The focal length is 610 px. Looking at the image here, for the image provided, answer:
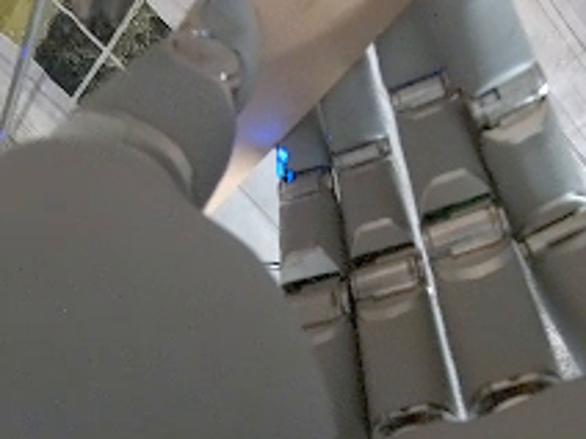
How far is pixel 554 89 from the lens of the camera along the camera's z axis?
531 mm

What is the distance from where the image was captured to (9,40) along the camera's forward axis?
2.191ft

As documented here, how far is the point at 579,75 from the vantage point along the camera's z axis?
52.1cm

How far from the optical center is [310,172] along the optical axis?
0.139 meters
